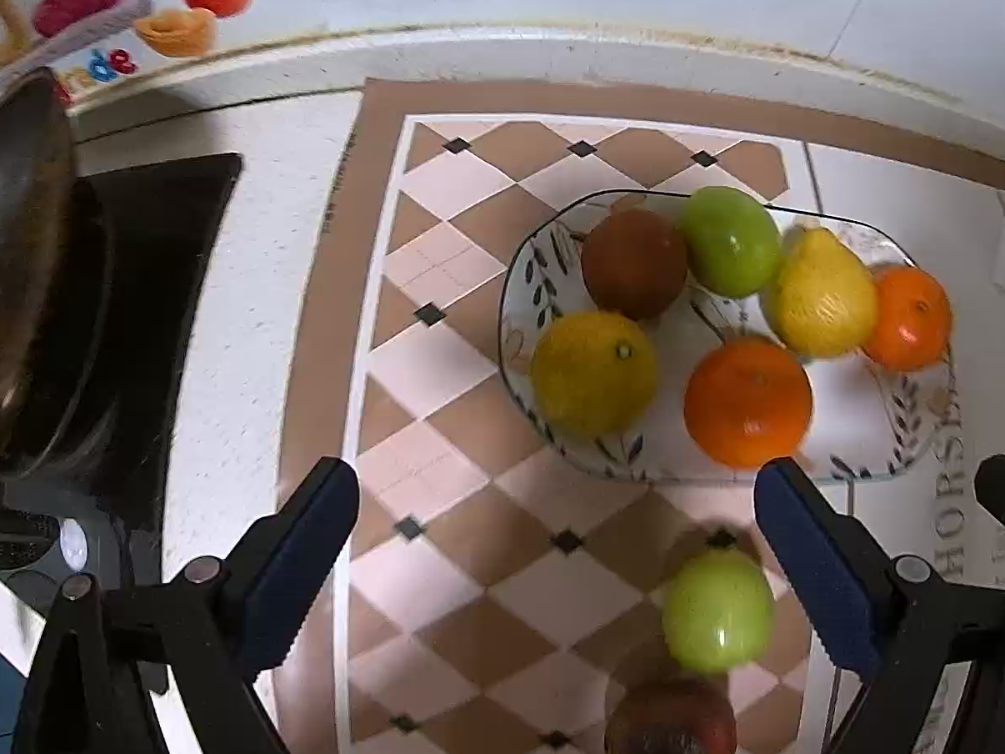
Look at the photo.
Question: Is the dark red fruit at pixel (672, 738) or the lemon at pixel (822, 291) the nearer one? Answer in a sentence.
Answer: Of the lemon at pixel (822, 291) and the dark red fruit at pixel (672, 738), the one nearer the lens is the dark red fruit.

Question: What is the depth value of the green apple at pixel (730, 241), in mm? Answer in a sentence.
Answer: The estimated depth of the green apple at pixel (730, 241) from the camera is 244 mm.

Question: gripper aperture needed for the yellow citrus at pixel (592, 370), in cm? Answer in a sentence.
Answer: The yellow citrus at pixel (592, 370) is roughly 5.8 cm across.

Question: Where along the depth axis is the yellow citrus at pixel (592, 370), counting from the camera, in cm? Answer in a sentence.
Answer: The distance between the lens and the yellow citrus at pixel (592, 370) is 21.6 cm.

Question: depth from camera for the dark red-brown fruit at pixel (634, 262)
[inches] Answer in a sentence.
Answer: The distance between the lens and the dark red-brown fruit at pixel (634, 262) is 9.4 in.

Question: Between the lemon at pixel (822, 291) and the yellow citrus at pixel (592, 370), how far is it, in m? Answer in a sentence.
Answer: The distance from the yellow citrus at pixel (592, 370) to the lemon at pixel (822, 291) is 0.122 m.

